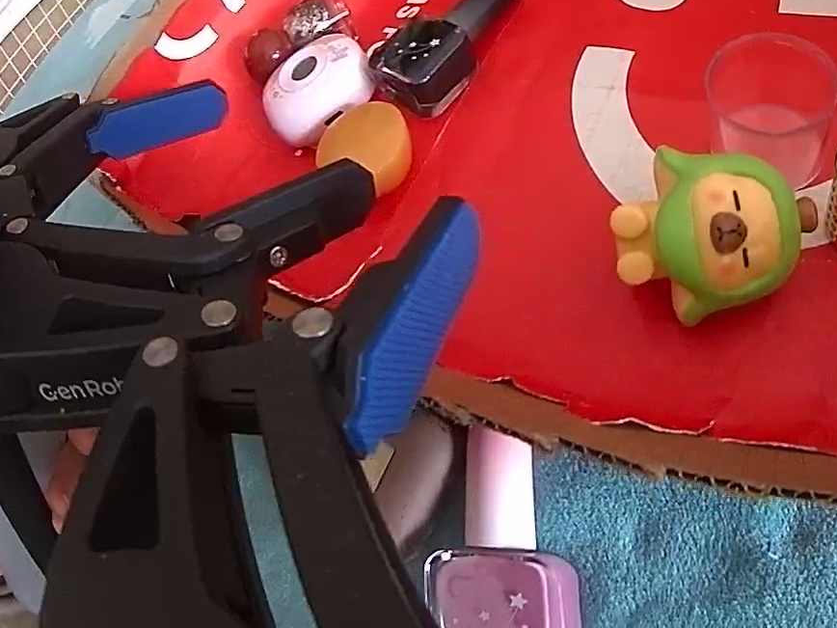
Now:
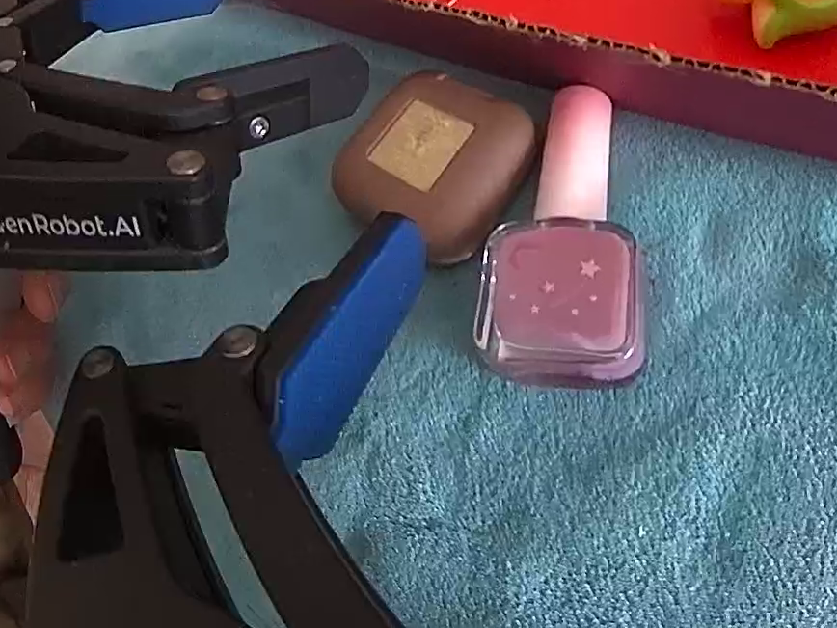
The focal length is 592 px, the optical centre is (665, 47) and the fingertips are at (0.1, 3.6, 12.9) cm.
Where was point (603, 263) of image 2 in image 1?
[531, 596]
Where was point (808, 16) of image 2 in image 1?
[732, 299]
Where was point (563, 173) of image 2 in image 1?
[485, 501]
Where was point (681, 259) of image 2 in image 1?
[613, 559]
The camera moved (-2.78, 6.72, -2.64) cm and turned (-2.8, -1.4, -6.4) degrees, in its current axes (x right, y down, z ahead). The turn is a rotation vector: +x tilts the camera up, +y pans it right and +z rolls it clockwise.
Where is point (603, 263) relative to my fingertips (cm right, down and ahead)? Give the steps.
In image 1: (531, 596)
Lens distortion: too large to triangulate
Estimated depth ≈ 11.8 cm
Right of the camera ≈ -1.3 cm
Down from the camera ≈ 4.5 cm
From the fingertips = (right, down, depth) - fingertips = (-1.3, 4.5, 11.8) - (0.1, 3.6, 12.9) = (-1.4, 0.9, -1.1) cm
Between the fingers? yes
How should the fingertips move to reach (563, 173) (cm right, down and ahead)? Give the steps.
In image 1: (485, 501)
Lens distortion: too large to triangulate
Estimated depth ≈ 13.9 cm
Right of the camera = (x - centre x) × depth / focal length = (563 - 665) × 13.9 / 592 = -2.4 cm
Down from the camera = (y - centre y) × depth / focal length = (173 - 47) × 13.9 / 592 = 3.0 cm
From the fingertips = (right, down, depth) - fingertips = (-2.4, 3.0, 13.9) - (0.1, 3.6, 12.9) = (-2.5, -0.6, 1.0) cm
Between the fingers? maybe
